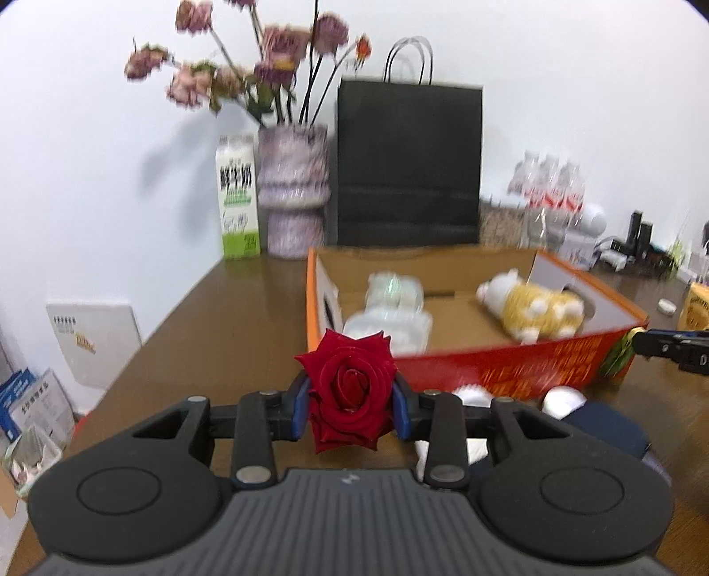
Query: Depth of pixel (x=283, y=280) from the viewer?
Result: 497 mm
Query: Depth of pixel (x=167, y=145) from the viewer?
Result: 596 mm
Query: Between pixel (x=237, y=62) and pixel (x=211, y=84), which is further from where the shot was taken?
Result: Pixel (x=237, y=62)
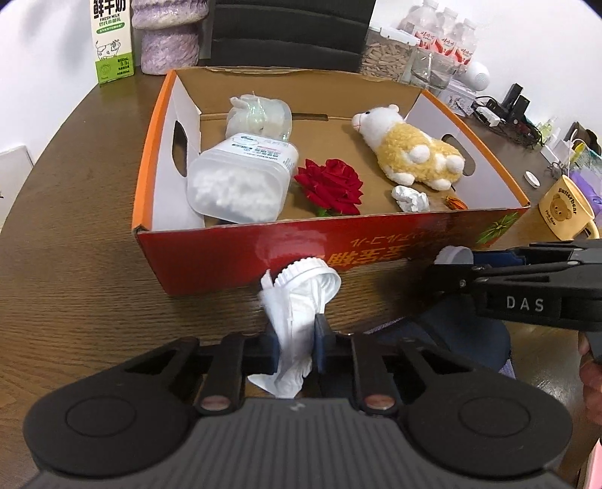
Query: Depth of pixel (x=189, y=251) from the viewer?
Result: 134 mm
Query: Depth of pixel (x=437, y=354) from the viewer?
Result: 81 mm
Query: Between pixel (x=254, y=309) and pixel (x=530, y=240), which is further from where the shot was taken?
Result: Pixel (x=530, y=240)
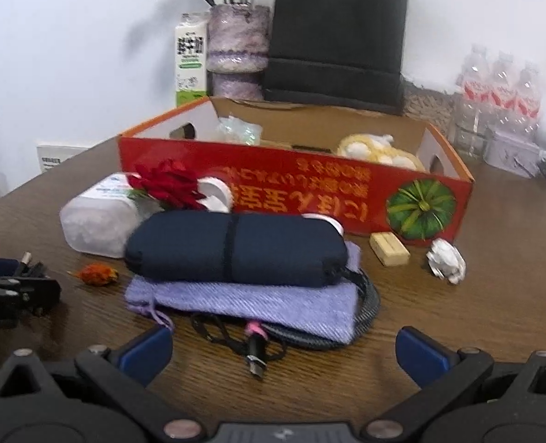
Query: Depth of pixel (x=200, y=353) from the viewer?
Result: 182 mm
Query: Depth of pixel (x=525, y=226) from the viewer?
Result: 337 mm
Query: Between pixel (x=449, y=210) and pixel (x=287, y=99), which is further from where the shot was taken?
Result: Pixel (x=287, y=99)
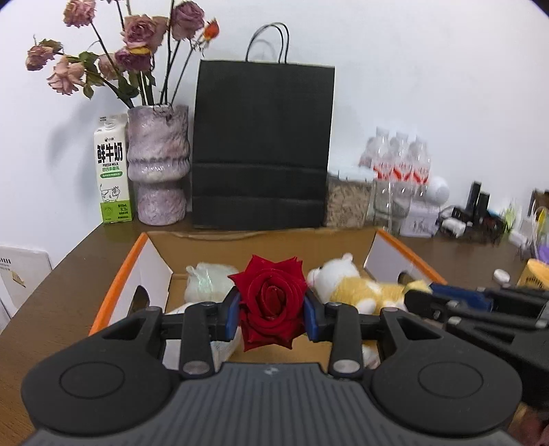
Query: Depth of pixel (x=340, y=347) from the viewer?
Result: 69 mm
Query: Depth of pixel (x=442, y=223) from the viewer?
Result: 565 mm
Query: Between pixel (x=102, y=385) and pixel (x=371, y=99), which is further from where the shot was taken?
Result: Pixel (x=371, y=99)
